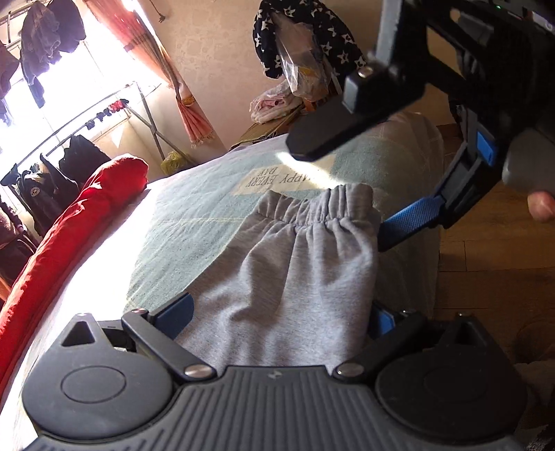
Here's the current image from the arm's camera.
Operator: Which of pixel column 190, row 205 or the star-patterned garment at column 330, row 34 is the shorter distance from the camera?
Robot: pixel column 190, row 205
Operator: From where this photo was taken, how far away is the gathered elastic waistband at column 312, row 207? (Unit: millimeters)
Robot: 205
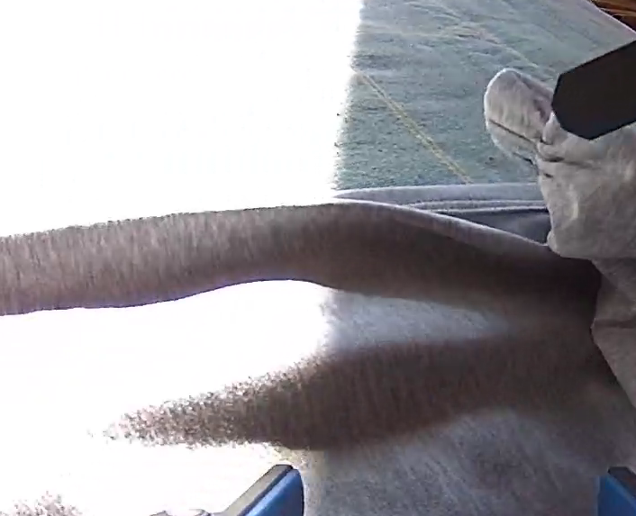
Operator: Which of pixel column 137, row 110 or pixel column 0, row 418 is the shorter distance from the camera?
Robot: pixel column 0, row 418
Operator: From where this photo was taken, how far away is pixel column 366, row 117? (Unit: millimeters)
Robot: 303
